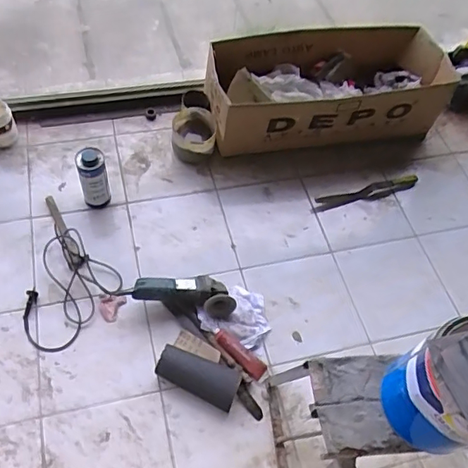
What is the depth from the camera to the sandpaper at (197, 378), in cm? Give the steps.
Opposite edges: (159, 359), (236, 393)
Actual size parallel to the image plane: about 21.9 cm
Size in pixels = sqrt((236 - 159)^2 + (393 - 359)^2) = 84 px
Focal length: about 500 px
Distance from the camera = focal length * actual size / size in pixels = 500 * 21.9 / 84 = 130.4 cm
